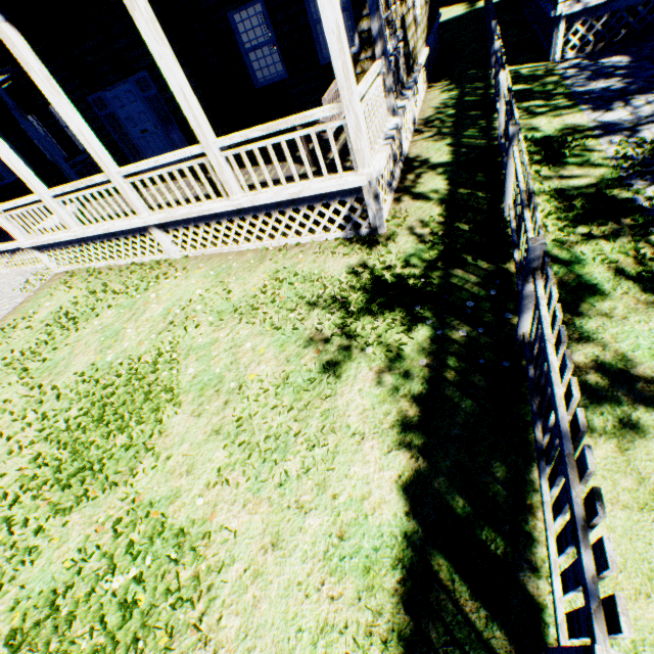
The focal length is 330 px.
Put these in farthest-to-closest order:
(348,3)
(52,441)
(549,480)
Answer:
1. (348,3)
2. (52,441)
3. (549,480)

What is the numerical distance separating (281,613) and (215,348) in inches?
135

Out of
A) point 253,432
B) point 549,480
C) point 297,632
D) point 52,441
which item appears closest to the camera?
point 549,480

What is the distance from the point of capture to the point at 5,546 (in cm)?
380

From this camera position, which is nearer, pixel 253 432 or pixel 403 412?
pixel 403 412

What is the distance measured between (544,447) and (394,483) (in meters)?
1.26

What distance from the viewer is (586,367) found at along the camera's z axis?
10.3 ft

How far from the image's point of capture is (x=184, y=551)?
3.07m

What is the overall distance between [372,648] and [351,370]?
7.90ft

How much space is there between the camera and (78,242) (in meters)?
8.59

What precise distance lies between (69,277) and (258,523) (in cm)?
965

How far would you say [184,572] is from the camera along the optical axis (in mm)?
2996

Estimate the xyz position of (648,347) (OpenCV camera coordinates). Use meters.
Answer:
(3.02, 0.20, 3.07)

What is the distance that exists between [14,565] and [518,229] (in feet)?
22.5

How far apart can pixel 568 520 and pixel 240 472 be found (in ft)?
9.40

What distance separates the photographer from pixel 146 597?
9.70 ft

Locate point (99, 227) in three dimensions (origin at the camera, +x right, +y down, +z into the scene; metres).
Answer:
(-5.40, -2.37, 7.77)

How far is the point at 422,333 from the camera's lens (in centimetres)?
401

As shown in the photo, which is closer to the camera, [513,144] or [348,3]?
[513,144]

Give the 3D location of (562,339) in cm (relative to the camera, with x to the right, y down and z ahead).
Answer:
(143, 8, 199)

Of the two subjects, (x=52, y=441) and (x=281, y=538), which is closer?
(x=281, y=538)

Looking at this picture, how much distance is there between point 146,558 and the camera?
3184 mm

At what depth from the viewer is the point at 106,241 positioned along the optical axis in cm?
820
